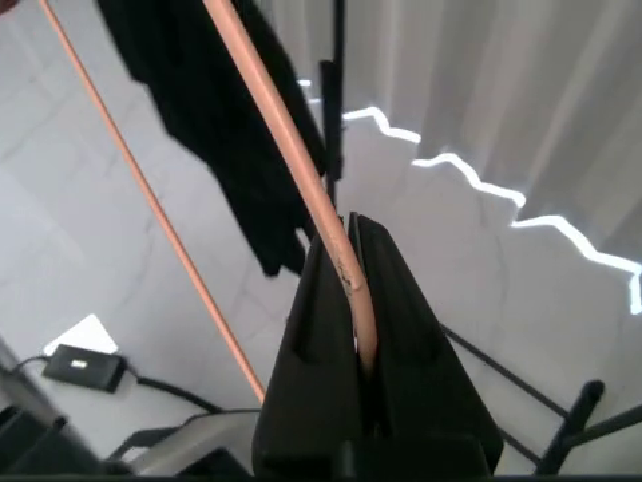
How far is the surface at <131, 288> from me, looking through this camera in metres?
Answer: 1.36 meters
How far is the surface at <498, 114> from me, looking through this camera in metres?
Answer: 1.24 meters
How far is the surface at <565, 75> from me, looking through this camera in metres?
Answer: 1.04 meters
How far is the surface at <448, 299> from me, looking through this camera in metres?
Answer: 1.30 meters
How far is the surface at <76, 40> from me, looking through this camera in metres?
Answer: 2.11 meters
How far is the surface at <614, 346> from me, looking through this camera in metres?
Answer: 1.18 meters
